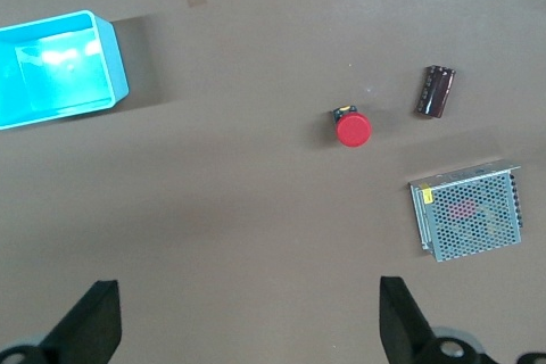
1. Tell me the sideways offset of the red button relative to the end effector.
Roughly 90mm to the right.
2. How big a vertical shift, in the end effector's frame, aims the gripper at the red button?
Just 27mm up.
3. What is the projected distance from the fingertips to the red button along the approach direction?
327mm ahead.
